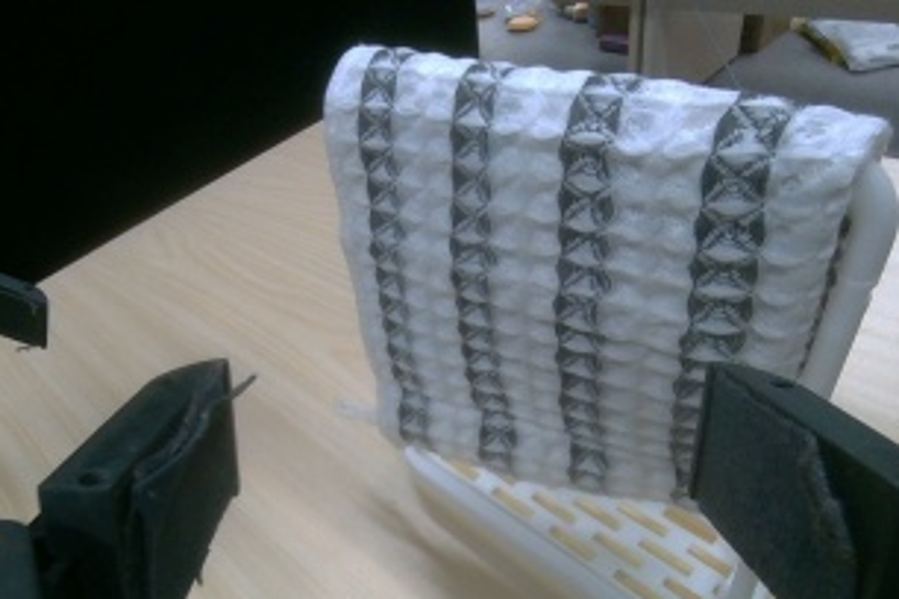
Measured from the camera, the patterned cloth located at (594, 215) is 15.1 cm away.
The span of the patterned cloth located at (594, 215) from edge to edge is 13.7 cm.
